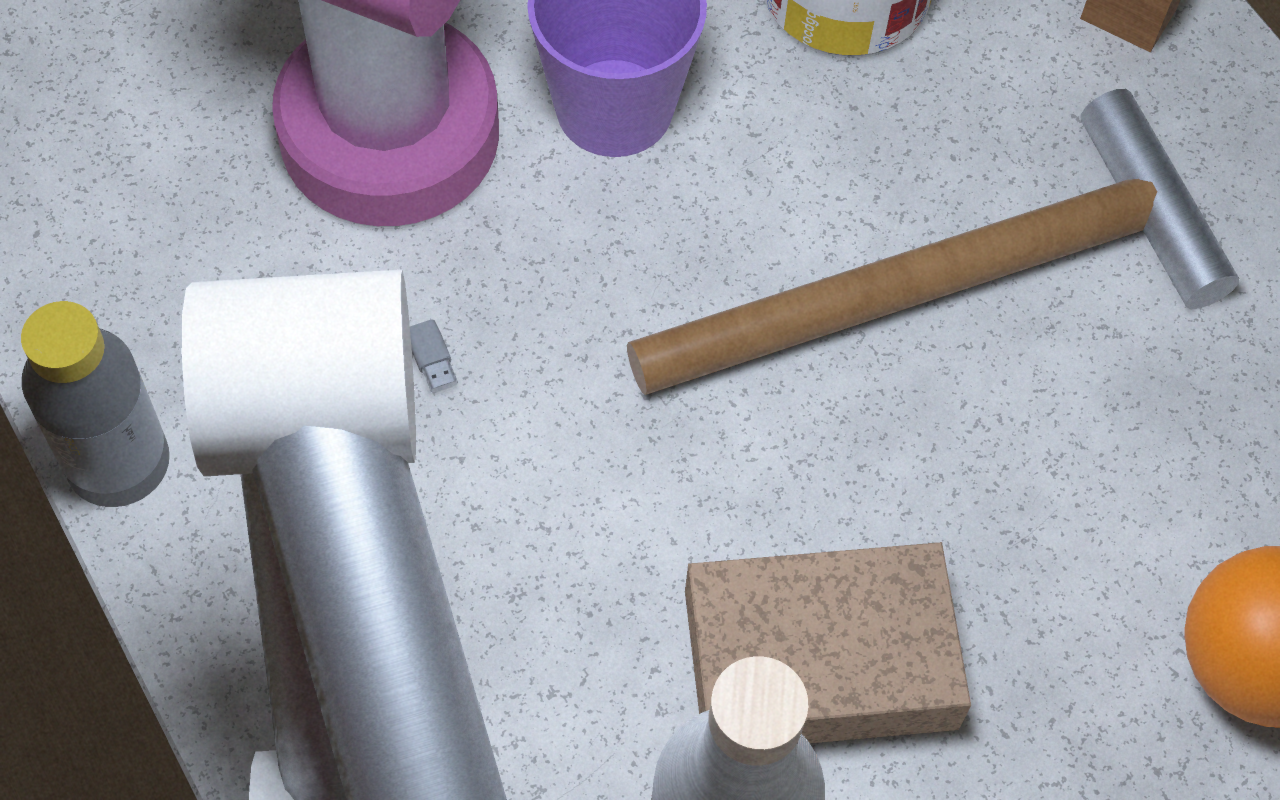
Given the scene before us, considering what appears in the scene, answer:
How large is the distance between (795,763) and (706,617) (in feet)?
0.586

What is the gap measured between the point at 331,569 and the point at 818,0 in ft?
1.519

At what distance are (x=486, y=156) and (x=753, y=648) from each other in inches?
10.86

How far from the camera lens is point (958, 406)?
960 millimetres

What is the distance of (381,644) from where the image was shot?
0.654 m

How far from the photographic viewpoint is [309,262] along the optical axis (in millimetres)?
985

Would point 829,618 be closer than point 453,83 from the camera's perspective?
Yes

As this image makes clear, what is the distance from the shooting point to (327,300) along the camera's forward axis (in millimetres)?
664

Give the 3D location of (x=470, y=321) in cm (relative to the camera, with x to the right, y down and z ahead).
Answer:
(-7.8, -3.6, 97.3)

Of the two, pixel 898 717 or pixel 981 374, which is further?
pixel 981 374

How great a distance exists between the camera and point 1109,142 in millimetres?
1002

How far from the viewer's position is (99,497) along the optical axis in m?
0.918

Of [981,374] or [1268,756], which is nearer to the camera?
[1268,756]

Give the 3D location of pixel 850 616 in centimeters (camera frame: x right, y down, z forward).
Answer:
(8.7, 9.0, 87.7)

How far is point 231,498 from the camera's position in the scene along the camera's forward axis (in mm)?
930

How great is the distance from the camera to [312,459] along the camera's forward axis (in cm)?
65.9

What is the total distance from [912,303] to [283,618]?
37.8 centimetres
